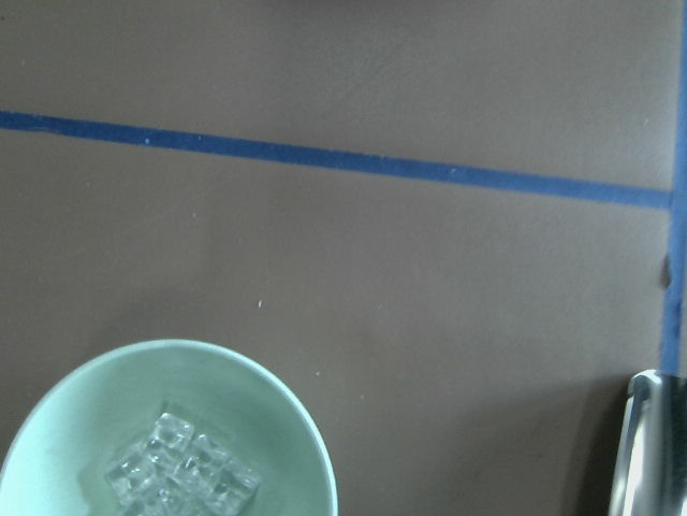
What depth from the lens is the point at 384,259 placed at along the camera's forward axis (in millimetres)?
262

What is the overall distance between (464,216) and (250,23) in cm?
15.8

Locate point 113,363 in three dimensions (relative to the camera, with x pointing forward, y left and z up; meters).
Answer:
(0.206, 0.096, -0.045)

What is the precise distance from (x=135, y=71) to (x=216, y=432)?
197 mm

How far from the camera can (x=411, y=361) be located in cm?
25.6

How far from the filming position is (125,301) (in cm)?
25.8

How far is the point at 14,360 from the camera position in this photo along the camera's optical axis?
255 mm

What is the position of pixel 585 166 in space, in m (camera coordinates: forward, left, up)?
(0.267, -0.129, 0.049)

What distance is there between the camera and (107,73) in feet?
0.890

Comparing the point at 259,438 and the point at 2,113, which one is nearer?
the point at 259,438

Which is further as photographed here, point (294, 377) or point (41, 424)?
point (294, 377)

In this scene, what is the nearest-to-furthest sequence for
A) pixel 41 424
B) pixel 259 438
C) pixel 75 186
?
pixel 41 424 < pixel 259 438 < pixel 75 186

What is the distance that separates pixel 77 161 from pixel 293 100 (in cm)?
12.0

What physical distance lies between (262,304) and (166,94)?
126 mm

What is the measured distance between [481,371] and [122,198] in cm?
20.9

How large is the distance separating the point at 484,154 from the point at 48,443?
0.249 metres

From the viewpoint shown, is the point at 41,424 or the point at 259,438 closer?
the point at 41,424

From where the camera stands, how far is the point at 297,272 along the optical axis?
0.261 metres

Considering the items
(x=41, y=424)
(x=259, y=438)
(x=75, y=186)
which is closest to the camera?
(x=41, y=424)

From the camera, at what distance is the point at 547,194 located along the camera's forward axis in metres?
0.265

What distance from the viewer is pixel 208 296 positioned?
10.19 inches

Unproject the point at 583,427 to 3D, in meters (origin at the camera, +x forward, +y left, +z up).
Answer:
(0.253, -0.122, -0.087)

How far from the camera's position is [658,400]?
0.788ft
